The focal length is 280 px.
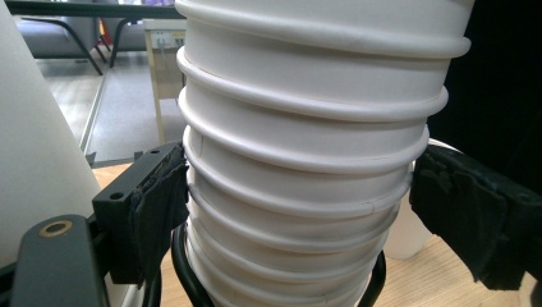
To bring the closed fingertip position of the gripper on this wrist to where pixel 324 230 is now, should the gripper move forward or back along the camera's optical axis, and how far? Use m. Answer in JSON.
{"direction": "back", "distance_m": 0.040}

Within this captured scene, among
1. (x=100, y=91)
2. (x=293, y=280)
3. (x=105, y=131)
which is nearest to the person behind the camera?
(x=293, y=280)

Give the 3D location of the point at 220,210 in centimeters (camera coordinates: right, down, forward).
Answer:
(-1.4, 1.6, 7.7)

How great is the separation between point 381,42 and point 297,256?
5.6 cm

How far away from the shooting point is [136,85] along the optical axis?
8.576 feet

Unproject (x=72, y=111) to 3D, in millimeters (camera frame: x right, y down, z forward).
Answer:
(-1469, -307, 2037)

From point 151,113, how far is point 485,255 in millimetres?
2276

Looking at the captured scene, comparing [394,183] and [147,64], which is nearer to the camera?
[394,183]

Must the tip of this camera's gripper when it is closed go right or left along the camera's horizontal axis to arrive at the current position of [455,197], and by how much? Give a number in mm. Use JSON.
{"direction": "right", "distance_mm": 42}

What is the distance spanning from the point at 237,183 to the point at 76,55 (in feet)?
10.887

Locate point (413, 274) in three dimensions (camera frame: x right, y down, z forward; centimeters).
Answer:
(14.2, 12.0, 27.4)

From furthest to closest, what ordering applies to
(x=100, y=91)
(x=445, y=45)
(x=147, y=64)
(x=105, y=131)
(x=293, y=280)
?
(x=147, y=64) → (x=100, y=91) → (x=105, y=131) → (x=293, y=280) → (x=445, y=45)

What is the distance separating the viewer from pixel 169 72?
1414mm

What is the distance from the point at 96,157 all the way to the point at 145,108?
729 mm

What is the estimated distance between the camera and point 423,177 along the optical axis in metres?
0.088

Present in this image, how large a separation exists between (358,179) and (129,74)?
3.290m

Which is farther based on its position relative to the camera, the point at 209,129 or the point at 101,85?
the point at 101,85

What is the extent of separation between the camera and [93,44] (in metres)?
2.858

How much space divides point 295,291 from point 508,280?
5.4 cm

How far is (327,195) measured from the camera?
0.065m

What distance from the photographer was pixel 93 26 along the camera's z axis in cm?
281.9

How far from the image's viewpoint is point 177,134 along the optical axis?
1.784 meters

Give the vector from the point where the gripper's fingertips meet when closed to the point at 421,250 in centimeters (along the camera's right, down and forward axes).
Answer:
(15.5, 10.4, 19.0)

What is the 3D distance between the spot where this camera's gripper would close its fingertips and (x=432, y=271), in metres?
0.255

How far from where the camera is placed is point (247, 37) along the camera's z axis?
54mm

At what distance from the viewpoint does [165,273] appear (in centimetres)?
25.9

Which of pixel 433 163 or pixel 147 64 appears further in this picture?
pixel 147 64
